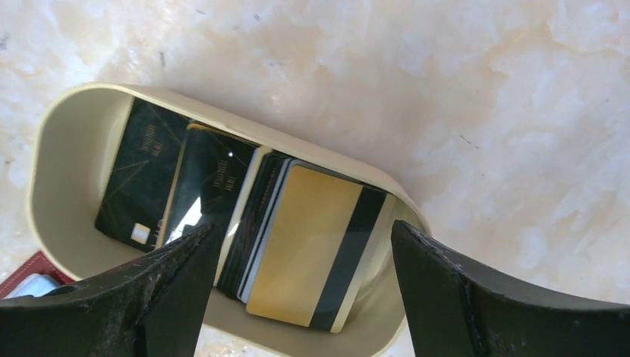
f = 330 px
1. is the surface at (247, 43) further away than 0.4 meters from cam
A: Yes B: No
B
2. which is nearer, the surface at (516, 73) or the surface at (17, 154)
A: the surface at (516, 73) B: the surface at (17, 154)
A
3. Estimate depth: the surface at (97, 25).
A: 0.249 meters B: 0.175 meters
B
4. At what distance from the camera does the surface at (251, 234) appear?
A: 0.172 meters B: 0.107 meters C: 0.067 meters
A
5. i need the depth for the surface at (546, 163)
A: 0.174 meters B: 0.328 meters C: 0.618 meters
A
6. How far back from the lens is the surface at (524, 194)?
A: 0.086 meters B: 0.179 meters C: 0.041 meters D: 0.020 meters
B
